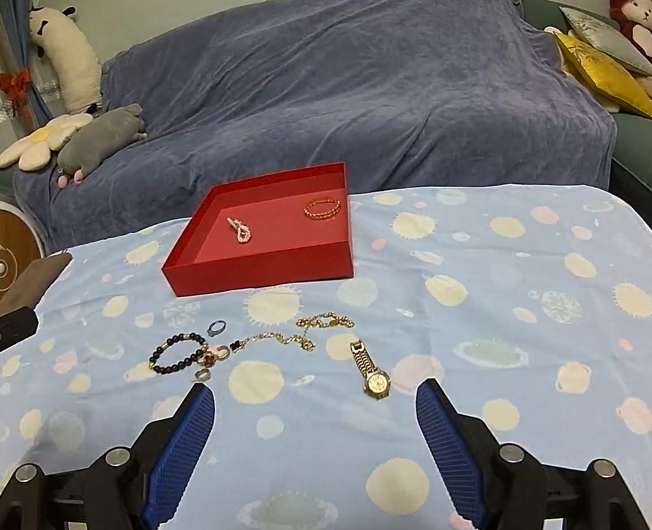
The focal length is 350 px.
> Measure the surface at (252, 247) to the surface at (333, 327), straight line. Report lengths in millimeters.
205 mm
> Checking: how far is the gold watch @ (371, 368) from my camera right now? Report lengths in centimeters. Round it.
31 cm
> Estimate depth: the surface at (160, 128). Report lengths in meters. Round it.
1.33 m
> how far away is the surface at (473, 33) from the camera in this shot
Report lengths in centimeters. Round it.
113 cm
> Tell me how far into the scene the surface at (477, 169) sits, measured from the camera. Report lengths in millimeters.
911 mm
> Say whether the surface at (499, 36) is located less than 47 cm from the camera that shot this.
No
